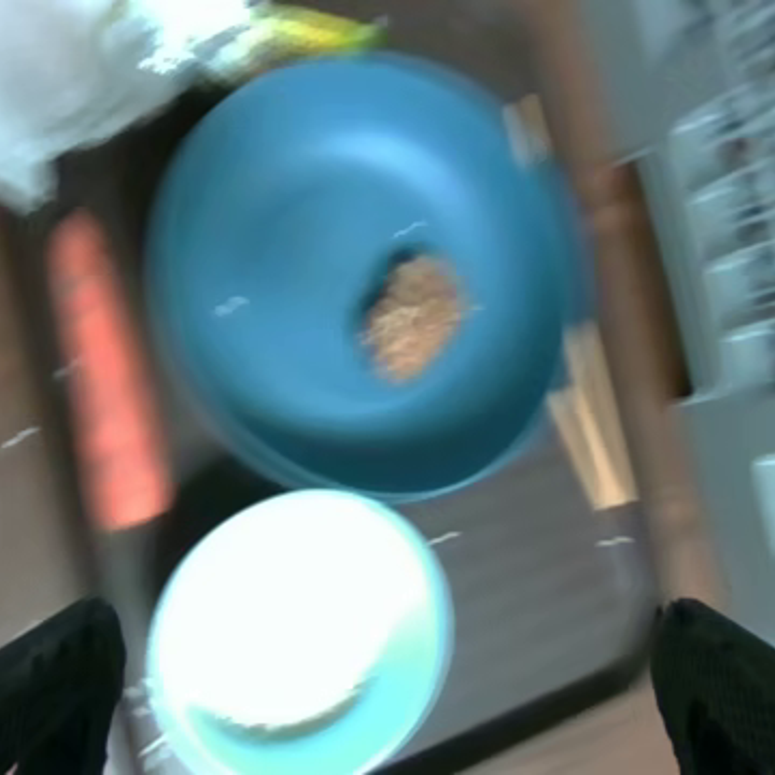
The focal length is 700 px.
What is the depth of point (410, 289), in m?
0.340
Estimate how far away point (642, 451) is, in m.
0.414
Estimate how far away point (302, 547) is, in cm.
30.2
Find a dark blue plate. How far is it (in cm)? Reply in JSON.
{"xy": [347, 168], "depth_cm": 35.3}
